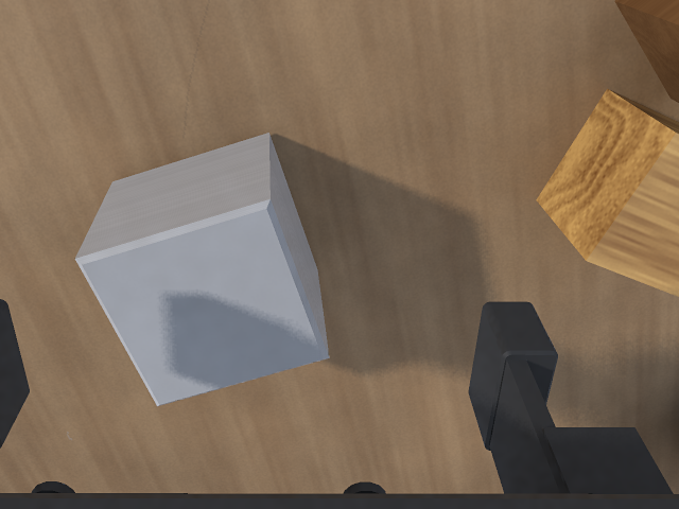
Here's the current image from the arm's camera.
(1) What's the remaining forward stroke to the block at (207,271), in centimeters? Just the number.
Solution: 2.5
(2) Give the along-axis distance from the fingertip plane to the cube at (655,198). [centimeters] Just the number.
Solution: 4.0
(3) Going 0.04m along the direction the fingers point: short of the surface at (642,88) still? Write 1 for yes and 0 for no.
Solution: 1
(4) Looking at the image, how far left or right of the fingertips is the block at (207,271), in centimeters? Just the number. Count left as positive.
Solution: 1.1
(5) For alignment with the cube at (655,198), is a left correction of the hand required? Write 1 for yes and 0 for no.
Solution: 0
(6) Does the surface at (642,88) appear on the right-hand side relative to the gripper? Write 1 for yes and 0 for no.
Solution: 1
